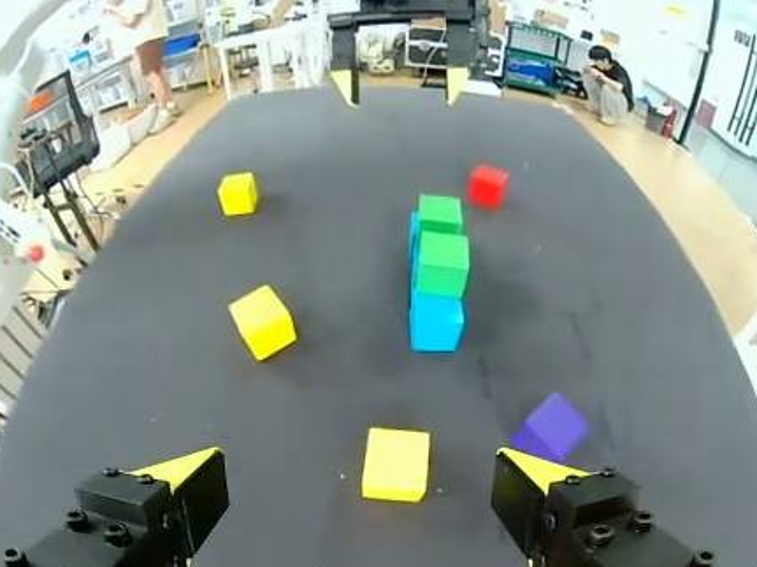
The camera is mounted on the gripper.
[request] If the green cube near (441, 271) tows the purple cube near (555, 429) behind it, which way is the pair heading in the image, left or right?
[reply] left
[request] Should the camera pan right to bring the purple cube near (555, 429) to the centre of the shot?
[reply] yes
[request] If the arm on the image's left takes whichever of the two is further left, which does it take, the yellow cube near (262, 318) or the red cube near (489, 179)?
[reply] the yellow cube
[request] Does the green cube near (441, 271) fall short of being as close to the camera as the red cube near (489, 179)?
[reply] no
[request] Imagine a barrier running down the right edge of the frame. Which would be nearer to it sideways, the yellow cube near (262, 318) or the green cube near (441, 271)?
[reply] the green cube
[request] Suppose a cable pulls the green cube near (441, 271) and the red cube near (489, 179) toward the lens at the same speed. Does the red cube near (489, 179) arrive first?
[reply] no
